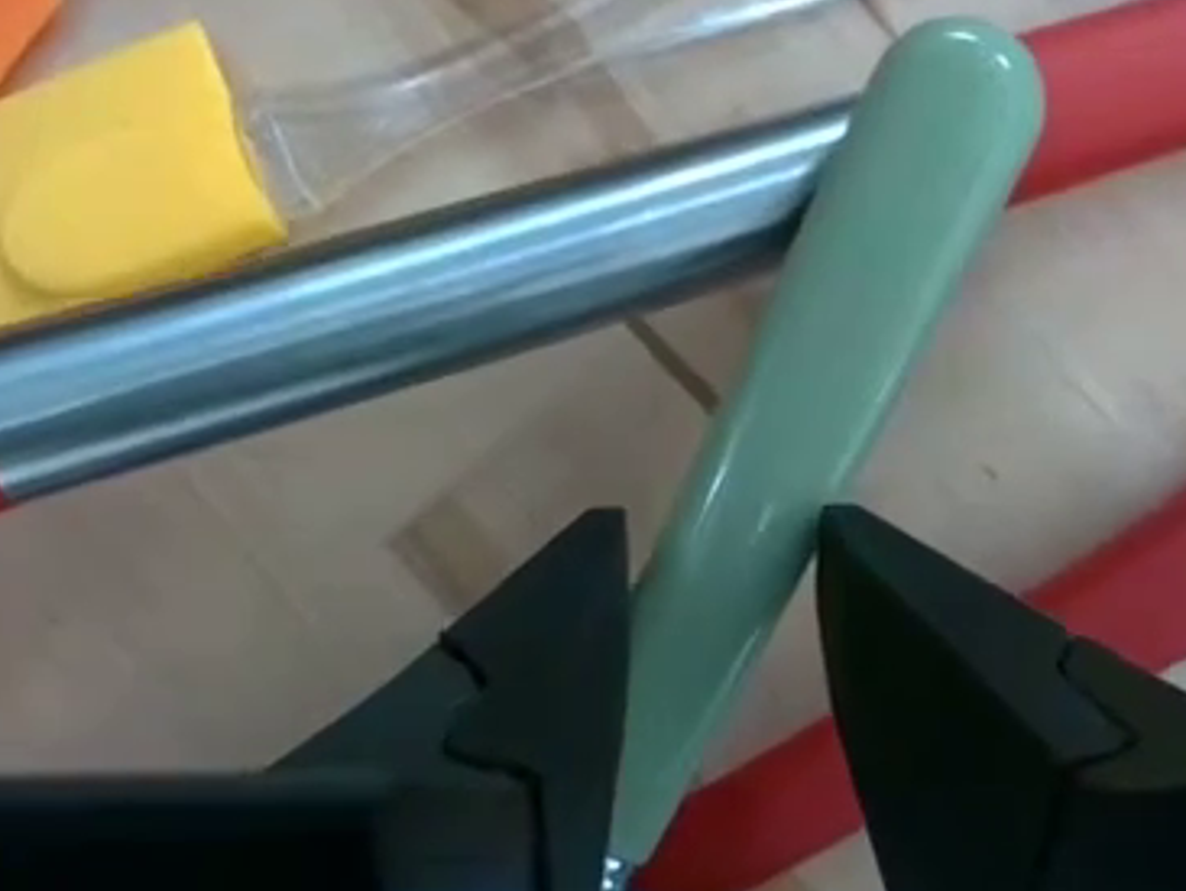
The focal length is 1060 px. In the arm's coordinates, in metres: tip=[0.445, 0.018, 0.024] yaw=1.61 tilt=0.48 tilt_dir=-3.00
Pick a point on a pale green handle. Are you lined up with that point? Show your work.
Pale green handle: at (733, 568)
Going straight down, the gripper lands at: (753, 569)
Gap right in the picture ≈ -0.002 m
Gap up in the picture ≈ 0.000 m
Picture right, in the arm's axes = (cos(yaw), sin(yaw)) = (cos(1.61), sin(1.61)) = (-0.039, 0.999)
Picture up, in the arm's axes = (-sin(yaw), cos(yaw)) = (-0.999, -0.039)
Move = gap right · picture right + gap up · picture up = -0.002 · (-0.039, 0.999) + 0.000 · (-0.999, -0.039) = (0.000, -0.002) m
Goal = tip + move = (0.445, 0.018) + (0.000, -0.002) = (0.445, 0.016) m
Length of the move = √(0.000² + (-0.002)²) = 0.002 m
Lined up (within 0.02 m)? 0.002 < 0.02, so yes
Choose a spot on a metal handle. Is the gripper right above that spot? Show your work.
Metal handle: at (396, 293)
Going straight down, the gripper lands at: (753, 569)
Gap right in the picture ≈ -0.039 m
Gap up in the picture ≈ 0.030 m
Picture right, in the arm's axes = (cos(yaw), sin(yaw)) = (cos(1.61), sin(1.61)) = (-0.039, 0.999)
Picture up, in the arm's axes = (-sin(yaw), cos(yaw)) = (-0.999, -0.039)
Move = gap right · picture right + gap up · picture up = -0.039 · (-0.039, 0.999) + 0.030 · (-0.999, -0.039) = (-0.028, -0.040) m
Goal = tip + move = (0.445, 0.018) + (-0.028, -0.040) = (0.417, -0.022) m
Length of the move = √((-0.028)² + (-0.040)²) = 0.049 m
Lined up (within 0.02 m)? 0.049 ≥ 0.02, so no
